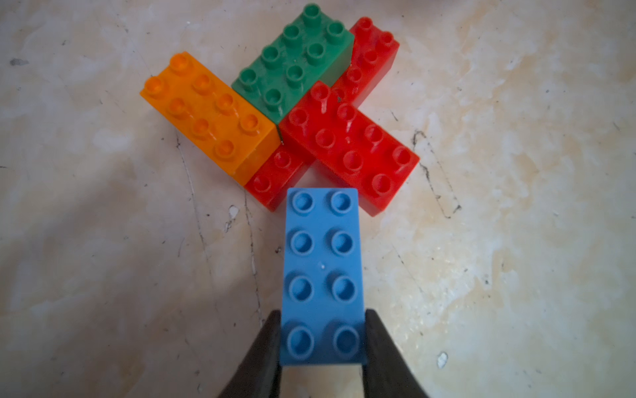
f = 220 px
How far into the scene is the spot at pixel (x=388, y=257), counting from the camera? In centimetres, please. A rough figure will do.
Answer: About 13 cm from the camera.
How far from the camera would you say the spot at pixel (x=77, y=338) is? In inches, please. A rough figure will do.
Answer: Approximately 5 in.
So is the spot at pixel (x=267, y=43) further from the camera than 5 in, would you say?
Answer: yes
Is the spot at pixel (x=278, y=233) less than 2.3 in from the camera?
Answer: no
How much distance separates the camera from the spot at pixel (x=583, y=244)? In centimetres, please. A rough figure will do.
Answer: It's roughly 14 cm from the lens.
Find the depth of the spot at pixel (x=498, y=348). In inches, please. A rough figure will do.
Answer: Its depth is about 5 in.
